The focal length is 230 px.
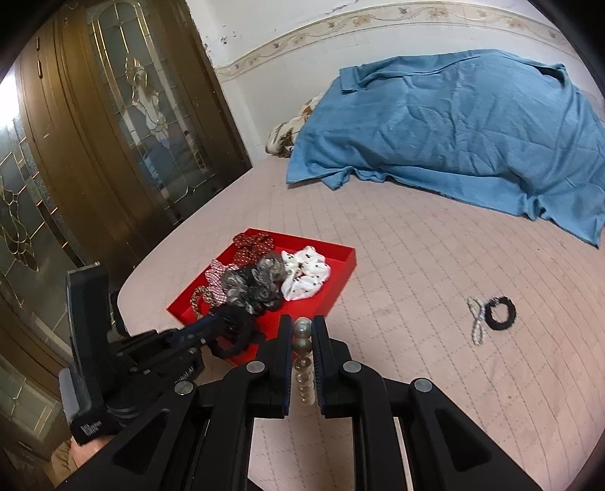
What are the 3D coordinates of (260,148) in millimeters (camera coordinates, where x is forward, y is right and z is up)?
(1261, -228, 672)

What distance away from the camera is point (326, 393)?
70 millimetres

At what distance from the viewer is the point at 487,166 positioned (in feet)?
1.209

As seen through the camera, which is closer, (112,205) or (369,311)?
(369,311)

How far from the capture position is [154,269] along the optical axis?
55.2 centimetres

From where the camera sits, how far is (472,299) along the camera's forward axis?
0.845 feet

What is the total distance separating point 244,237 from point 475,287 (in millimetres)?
413

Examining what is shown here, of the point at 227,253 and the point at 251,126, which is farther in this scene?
the point at 251,126

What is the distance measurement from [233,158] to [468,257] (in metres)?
1.241

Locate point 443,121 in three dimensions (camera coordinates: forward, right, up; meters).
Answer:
(0.386, 0.335, 0.322)

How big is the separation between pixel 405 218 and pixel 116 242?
109.1cm

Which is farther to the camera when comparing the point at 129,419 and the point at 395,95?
the point at 395,95

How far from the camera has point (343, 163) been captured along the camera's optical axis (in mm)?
611

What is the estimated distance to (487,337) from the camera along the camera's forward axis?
0.694 feet

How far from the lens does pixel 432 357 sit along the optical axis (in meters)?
0.225

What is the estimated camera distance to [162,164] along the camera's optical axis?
0.895 metres

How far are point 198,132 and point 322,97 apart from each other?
670mm

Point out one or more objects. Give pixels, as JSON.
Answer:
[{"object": "dark glass-panelled door", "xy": [113, 131]}, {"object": "small black hair tie", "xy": [500, 312]}, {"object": "white beaded band", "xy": [477, 319]}, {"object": "pearl bracelet", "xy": [303, 358]}]
